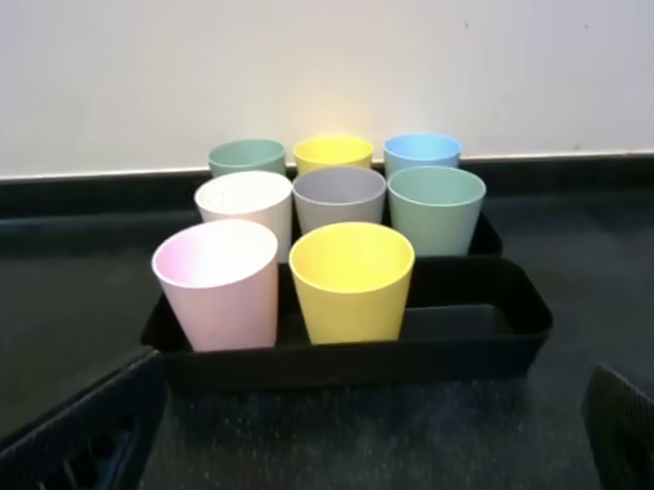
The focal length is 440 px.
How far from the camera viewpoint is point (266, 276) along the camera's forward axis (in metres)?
0.27

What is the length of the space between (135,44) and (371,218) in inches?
11.16

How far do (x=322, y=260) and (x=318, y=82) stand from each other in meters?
0.22

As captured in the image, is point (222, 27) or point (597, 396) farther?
point (222, 27)

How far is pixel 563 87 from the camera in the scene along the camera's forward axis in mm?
448

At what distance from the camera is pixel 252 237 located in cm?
30.6

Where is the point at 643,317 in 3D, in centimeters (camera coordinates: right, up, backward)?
(24.5, -5.6, -32.5)

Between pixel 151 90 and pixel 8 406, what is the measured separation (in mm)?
301

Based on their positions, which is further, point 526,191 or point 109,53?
point 526,191

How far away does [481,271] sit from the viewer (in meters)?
0.32

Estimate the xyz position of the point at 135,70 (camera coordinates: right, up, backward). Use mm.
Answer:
(-185, 170, -436)

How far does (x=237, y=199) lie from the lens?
14.86 inches

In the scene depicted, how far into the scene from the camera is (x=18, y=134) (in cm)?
46.9

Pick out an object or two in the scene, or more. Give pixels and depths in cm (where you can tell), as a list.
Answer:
- pale wall (361, 68): 43.3 cm
- grey cup (338, 200)

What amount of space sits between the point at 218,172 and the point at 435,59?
23.7 centimetres

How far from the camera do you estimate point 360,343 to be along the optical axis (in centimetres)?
26.6

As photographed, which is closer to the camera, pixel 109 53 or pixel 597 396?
pixel 597 396

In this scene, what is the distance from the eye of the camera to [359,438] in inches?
10.15
